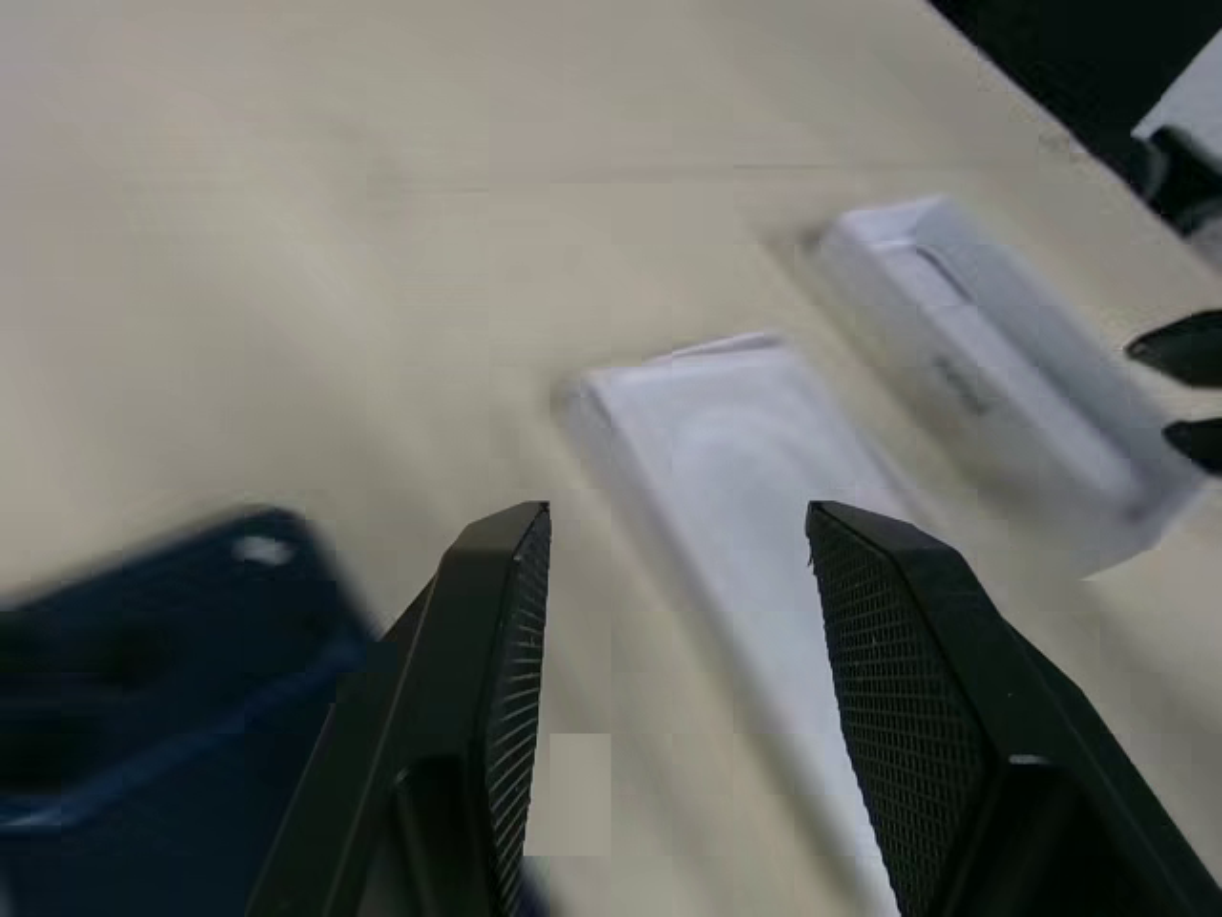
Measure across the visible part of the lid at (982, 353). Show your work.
True size: about 18.5 cm
Opposite edges: (844, 212), (1160, 534)
Size in the image = sqrt((1160 - 844)^2 + (534 - 212)^2) = 451 px
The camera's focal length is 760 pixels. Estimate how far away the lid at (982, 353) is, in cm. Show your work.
Distance from the camera = focal length * true size / size in the image = 760 * 18.5 / 451 = 31.2 cm
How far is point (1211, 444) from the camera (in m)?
0.247
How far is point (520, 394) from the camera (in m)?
0.224
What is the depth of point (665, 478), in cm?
22.5
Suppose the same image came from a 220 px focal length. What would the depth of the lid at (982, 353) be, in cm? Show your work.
Distance from the camera = focal length * true size / size in the image = 220 * 18.5 / 451 = 9.0 cm
